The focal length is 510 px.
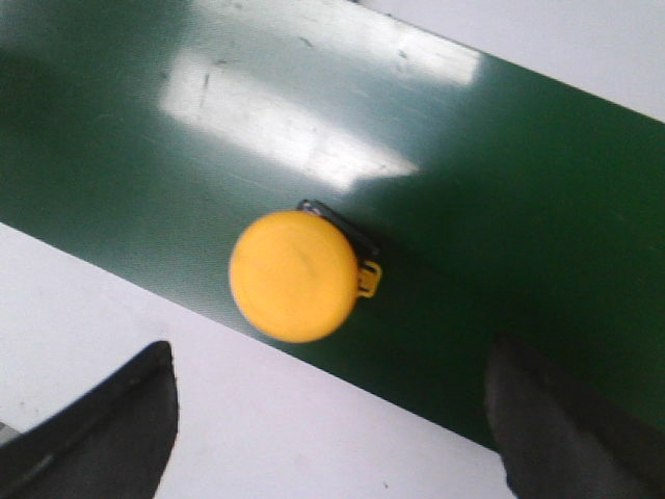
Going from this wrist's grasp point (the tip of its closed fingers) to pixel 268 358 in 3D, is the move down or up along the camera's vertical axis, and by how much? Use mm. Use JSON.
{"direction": "down", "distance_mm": 38}

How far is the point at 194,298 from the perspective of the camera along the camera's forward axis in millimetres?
229

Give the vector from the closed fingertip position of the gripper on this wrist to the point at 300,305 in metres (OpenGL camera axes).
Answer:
(-0.012, 0.011, -0.039)

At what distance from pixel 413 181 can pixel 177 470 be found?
0.755 ft

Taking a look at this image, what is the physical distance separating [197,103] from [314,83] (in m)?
0.051

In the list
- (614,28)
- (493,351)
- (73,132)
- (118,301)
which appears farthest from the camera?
(118,301)

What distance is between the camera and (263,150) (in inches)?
8.57

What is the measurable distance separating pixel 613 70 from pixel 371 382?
0.610 ft

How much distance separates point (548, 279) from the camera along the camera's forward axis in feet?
0.675

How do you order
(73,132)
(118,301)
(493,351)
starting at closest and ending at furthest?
1. (493,351)
2. (73,132)
3. (118,301)

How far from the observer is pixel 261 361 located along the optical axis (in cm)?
29.6

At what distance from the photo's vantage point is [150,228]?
22.9cm

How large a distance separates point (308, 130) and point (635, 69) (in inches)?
6.32

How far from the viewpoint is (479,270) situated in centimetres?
20.9

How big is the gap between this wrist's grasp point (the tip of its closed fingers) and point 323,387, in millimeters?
183

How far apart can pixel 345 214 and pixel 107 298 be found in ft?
0.557

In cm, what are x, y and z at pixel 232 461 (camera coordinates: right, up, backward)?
(-6.2, -13.2, -30.4)

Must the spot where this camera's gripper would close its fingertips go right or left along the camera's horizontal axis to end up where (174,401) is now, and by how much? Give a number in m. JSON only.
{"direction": "left", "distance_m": 0.036}

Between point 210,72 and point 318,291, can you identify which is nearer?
point 318,291

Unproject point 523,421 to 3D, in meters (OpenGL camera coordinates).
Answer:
(0.036, -0.035, -0.098)

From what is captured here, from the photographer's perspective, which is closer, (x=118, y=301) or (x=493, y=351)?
(x=493, y=351)

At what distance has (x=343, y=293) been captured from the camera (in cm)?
15.8

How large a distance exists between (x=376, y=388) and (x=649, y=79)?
0.194 m

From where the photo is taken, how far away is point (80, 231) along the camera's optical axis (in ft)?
0.762

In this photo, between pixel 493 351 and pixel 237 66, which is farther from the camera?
pixel 237 66

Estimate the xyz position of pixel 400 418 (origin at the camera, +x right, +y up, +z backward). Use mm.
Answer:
(36, -101, -287)

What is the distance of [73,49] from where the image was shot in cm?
21.6
